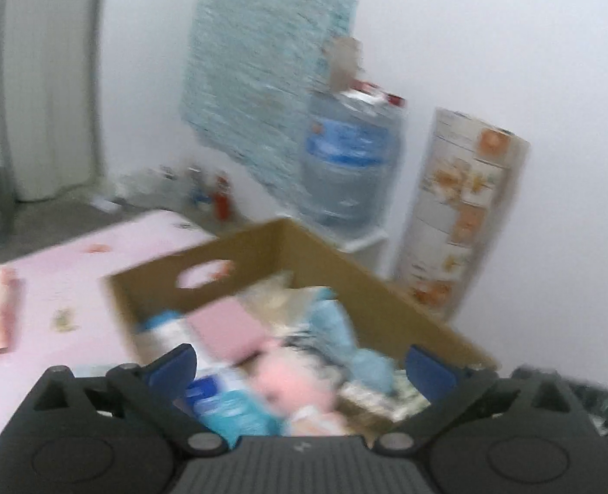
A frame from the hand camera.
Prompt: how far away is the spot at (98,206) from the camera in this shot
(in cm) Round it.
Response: 175

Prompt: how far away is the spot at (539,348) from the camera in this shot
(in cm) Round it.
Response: 69

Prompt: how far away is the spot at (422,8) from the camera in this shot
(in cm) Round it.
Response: 69

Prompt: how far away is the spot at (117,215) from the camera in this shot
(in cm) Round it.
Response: 168

